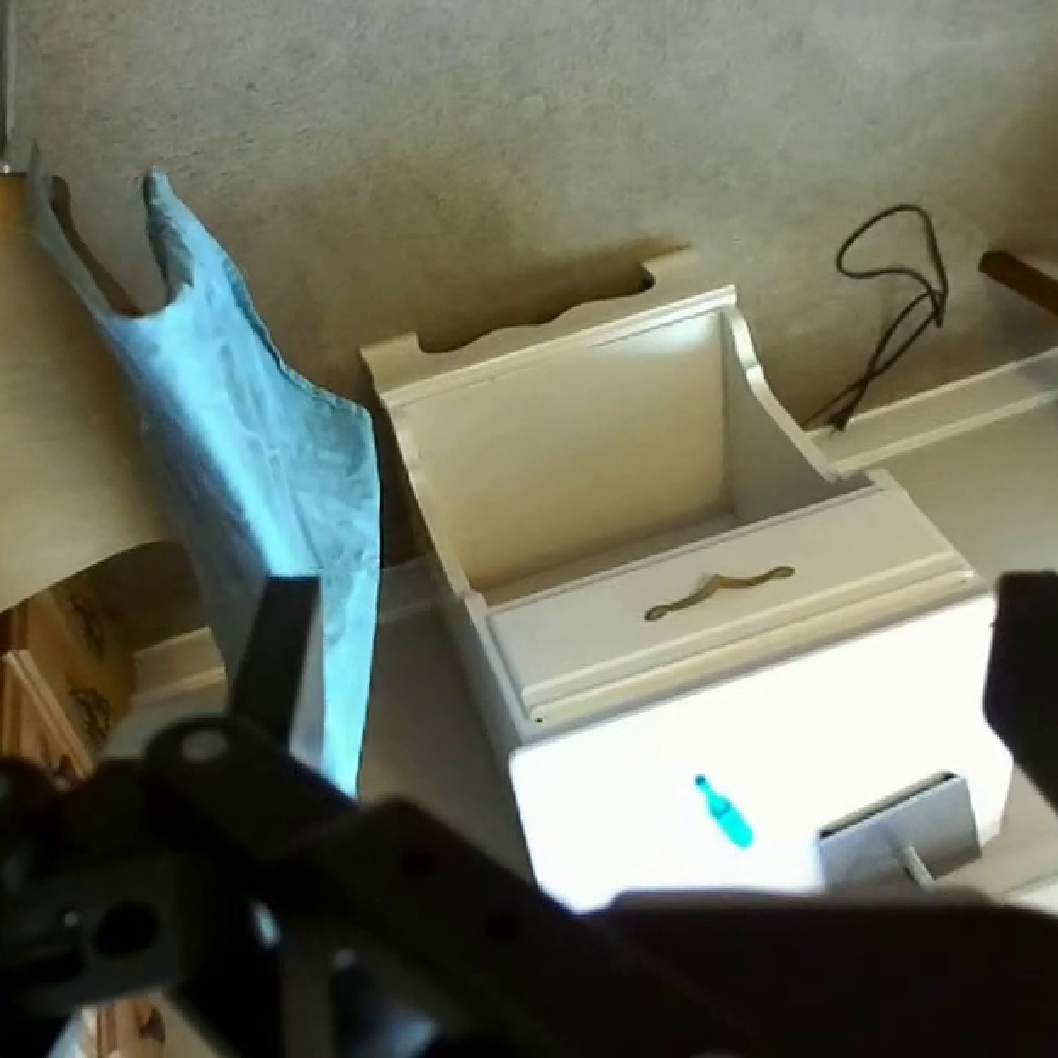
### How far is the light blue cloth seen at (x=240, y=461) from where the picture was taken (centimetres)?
63.2cm

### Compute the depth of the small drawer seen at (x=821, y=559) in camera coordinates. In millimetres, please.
1113mm

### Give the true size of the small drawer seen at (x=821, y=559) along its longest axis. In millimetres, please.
409mm

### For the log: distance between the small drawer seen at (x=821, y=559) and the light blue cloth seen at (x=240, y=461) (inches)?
26.1in

